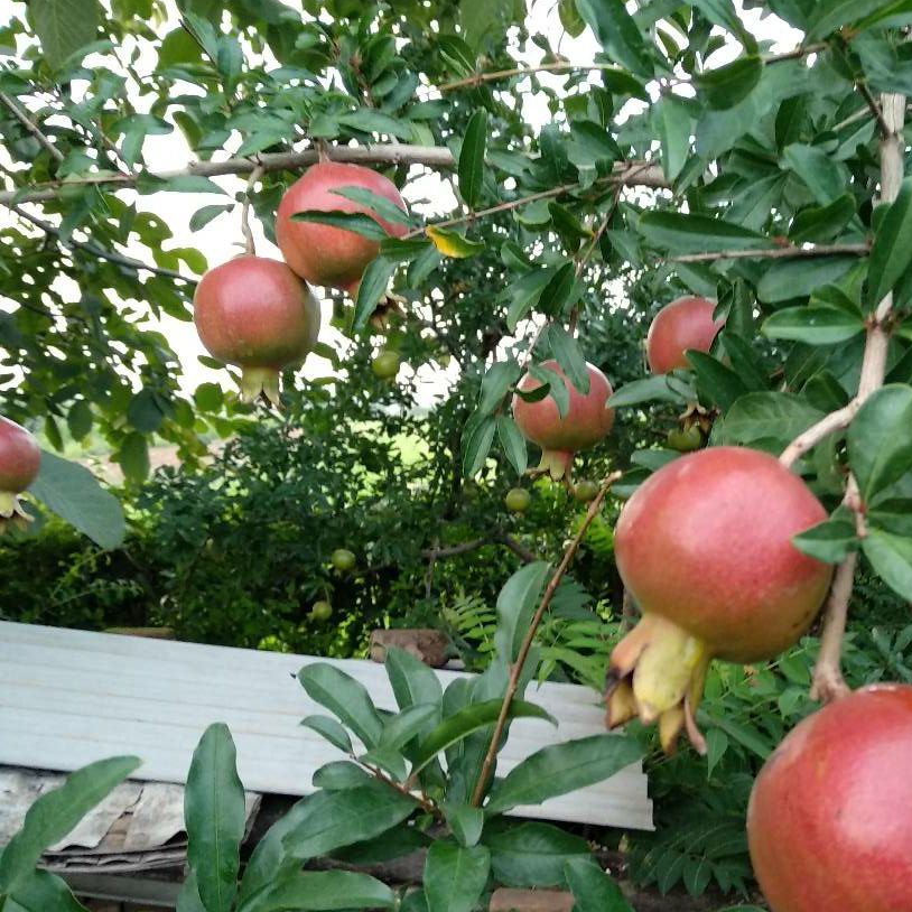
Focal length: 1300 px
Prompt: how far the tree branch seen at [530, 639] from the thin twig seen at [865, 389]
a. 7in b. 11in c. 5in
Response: a

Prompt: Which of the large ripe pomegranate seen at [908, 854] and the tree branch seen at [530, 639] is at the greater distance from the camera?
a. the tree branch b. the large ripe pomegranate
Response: a

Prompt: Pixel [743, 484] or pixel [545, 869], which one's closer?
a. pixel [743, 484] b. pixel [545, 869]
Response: a

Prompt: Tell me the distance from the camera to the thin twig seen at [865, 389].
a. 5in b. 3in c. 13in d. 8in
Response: c

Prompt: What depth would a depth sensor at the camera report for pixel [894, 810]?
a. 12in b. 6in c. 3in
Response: a

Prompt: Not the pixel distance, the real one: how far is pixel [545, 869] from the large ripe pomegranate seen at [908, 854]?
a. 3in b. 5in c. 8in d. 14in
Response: c

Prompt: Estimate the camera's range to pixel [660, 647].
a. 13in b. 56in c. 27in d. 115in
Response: a

